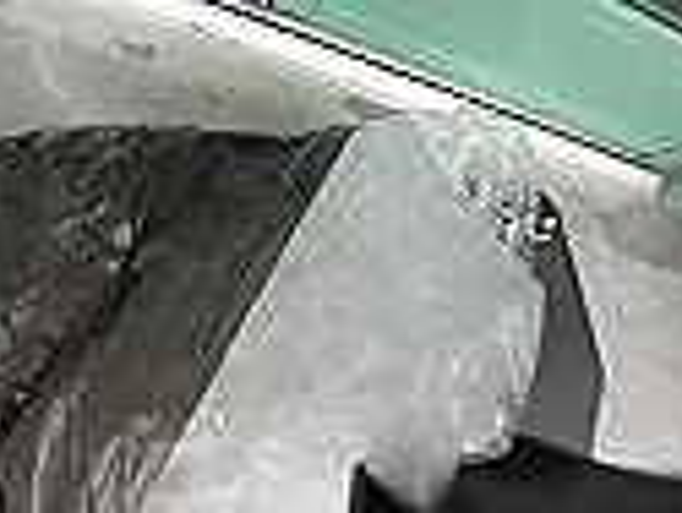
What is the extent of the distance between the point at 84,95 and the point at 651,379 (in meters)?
1.154

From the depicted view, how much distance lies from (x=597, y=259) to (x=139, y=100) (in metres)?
0.916

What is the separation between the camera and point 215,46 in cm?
74.5

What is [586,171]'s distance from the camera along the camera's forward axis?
1.087 metres

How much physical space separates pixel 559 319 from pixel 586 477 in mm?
500

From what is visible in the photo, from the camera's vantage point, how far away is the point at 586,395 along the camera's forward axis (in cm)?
62.1

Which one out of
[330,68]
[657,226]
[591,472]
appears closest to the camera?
[591,472]

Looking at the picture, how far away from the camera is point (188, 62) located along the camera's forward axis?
720 millimetres

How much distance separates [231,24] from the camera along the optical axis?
766mm

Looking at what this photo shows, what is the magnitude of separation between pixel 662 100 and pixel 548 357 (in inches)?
26.93

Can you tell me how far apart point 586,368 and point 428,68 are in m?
0.597

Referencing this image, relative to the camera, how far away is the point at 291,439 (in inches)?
4.89

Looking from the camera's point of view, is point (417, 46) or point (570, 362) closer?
point (570, 362)

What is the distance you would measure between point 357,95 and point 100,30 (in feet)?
1.363

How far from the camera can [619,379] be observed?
3.396 ft

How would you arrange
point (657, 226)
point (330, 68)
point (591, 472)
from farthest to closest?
point (657, 226) → point (330, 68) → point (591, 472)

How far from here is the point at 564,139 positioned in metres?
1.070

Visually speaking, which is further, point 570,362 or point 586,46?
point 586,46

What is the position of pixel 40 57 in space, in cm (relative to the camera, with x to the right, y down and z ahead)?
(-40.0, -26.6, 62.8)

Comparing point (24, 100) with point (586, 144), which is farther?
point (586, 144)

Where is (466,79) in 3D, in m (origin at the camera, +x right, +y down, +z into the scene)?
(0.237, -0.339, 0.966)

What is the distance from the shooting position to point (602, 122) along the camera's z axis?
1.067m

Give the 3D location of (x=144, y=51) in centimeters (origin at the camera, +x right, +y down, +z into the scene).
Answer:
(-28.4, -29.6, 69.3)
